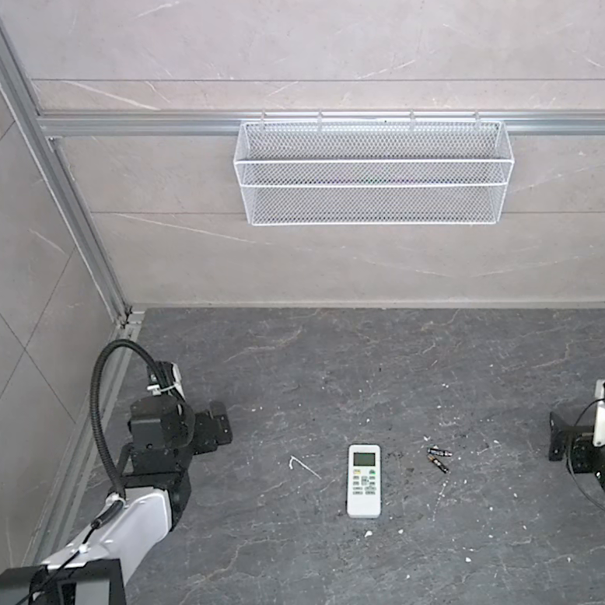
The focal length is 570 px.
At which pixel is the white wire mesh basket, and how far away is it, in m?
(325, 183), 0.896 m
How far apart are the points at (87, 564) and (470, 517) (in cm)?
62.1
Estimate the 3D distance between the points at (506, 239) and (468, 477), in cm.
48.1
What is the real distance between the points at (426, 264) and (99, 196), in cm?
64.5
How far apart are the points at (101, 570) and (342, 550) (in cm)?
49.7
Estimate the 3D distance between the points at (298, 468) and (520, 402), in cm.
43.7
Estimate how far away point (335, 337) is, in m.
1.179
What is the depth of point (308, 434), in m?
1.032
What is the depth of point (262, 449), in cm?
101.6
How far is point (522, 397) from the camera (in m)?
1.085
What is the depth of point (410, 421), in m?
1.051
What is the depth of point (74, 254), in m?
1.092
